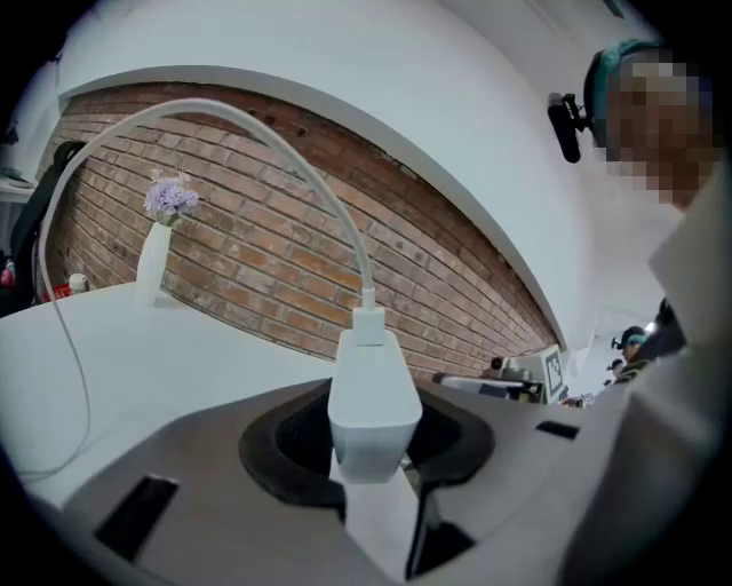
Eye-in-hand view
1. What's the camera's distance to the spot at [260, 280] (mm)?
460 mm
2. What is the depth value of the spot at [450, 295] (mm)?
677 mm
3. Estimate the camera's range to the spot at [254, 231]. Use mm.
432 mm
